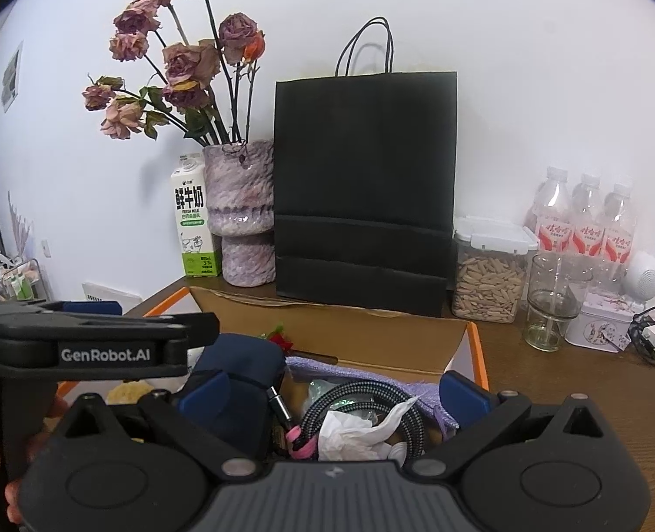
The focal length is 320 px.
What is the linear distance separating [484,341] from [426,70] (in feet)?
1.334

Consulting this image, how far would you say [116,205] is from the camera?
781 mm

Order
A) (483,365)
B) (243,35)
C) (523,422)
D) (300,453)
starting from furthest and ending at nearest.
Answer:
(243,35) → (483,365) → (300,453) → (523,422)

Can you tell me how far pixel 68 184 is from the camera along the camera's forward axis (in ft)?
2.826

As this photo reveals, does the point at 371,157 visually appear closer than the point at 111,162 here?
Yes

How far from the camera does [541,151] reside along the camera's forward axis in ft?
1.298

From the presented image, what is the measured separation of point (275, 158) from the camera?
44.3 cm

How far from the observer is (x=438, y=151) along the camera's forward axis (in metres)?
0.352

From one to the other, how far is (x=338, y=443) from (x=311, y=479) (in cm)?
15.5

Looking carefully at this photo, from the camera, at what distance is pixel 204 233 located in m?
0.562

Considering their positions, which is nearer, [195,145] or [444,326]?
[444,326]

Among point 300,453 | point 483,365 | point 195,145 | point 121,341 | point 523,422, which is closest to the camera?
point 523,422

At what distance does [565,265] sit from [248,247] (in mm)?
483

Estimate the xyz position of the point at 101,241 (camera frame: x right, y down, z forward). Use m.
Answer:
(-0.738, -0.098, 0.870)

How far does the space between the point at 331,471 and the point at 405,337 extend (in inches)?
10.76

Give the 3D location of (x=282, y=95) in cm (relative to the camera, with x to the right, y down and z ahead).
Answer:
(-6.5, -24.3, 41.3)

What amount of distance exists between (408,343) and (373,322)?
42 millimetres

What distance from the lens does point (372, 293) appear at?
452mm

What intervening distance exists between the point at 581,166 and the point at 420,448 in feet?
1.561

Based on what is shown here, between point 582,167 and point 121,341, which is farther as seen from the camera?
point 582,167

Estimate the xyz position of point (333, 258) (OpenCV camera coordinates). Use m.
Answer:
(0.009, -0.011, 0.461)

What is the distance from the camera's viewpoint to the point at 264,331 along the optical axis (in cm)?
36.6

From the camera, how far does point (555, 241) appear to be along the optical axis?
0.375m
